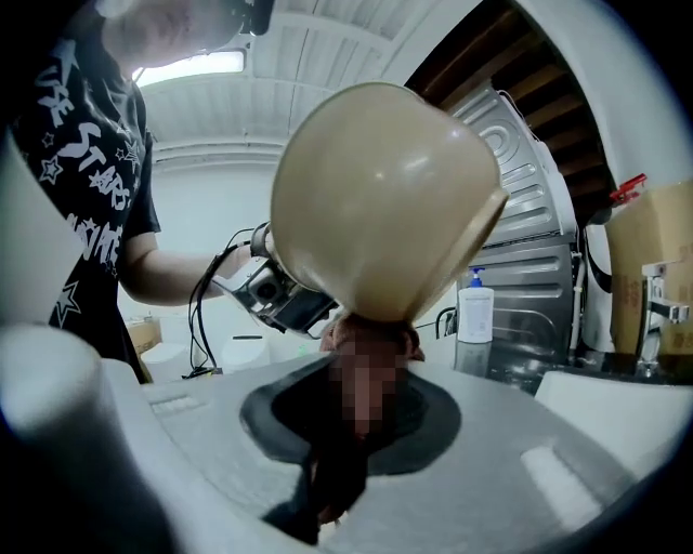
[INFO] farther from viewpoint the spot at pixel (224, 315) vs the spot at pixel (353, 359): spot at pixel (224, 315)
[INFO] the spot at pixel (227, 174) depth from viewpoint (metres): 1.67
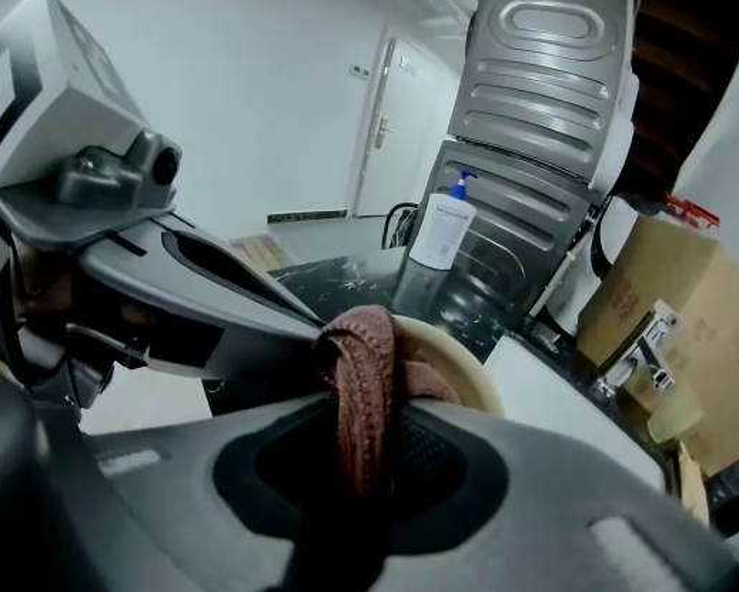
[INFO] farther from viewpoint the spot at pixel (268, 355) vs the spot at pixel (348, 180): spot at pixel (348, 180)
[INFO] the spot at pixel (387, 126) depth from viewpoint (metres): 1.95
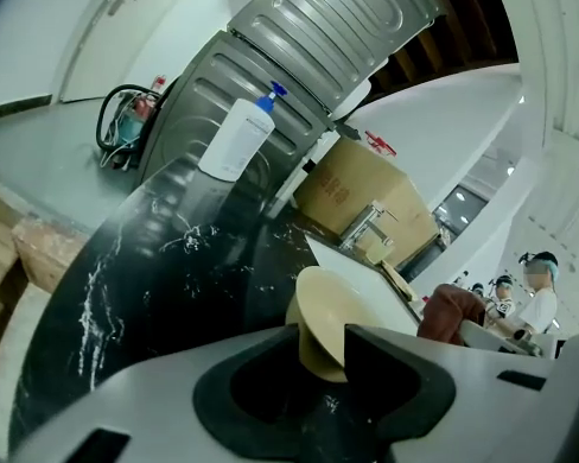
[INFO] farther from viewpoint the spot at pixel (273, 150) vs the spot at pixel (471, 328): spot at pixel (273, 150)
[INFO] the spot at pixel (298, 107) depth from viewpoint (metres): 0.57
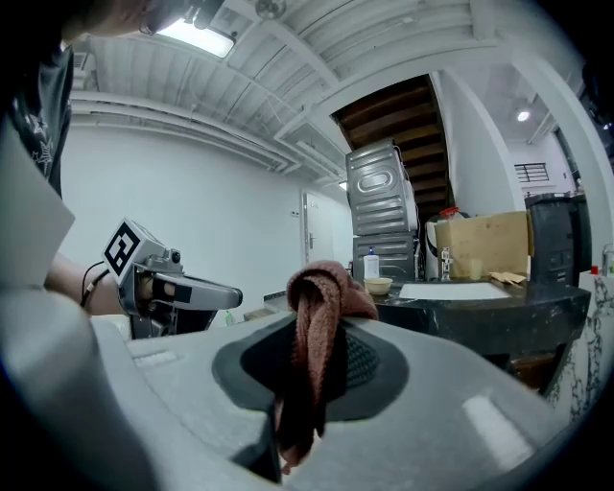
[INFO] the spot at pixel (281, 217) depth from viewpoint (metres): 2.58
